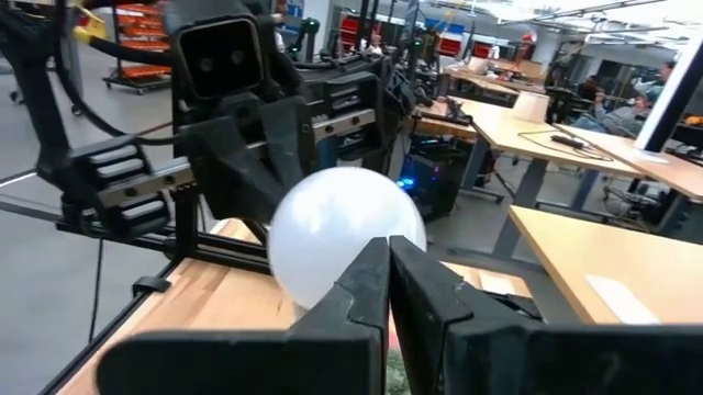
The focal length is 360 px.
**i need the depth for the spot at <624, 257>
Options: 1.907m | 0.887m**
0.887m

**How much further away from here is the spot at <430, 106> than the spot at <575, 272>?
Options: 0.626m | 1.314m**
1.314m

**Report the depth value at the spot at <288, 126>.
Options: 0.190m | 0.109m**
0.190m

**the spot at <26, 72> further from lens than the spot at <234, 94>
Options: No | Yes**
Yes

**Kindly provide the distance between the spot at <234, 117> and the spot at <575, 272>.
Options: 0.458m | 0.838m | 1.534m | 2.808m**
0.838m

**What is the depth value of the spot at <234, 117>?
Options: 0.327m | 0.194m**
0.194m

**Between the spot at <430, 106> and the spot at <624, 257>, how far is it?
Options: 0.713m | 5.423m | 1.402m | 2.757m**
1.402m

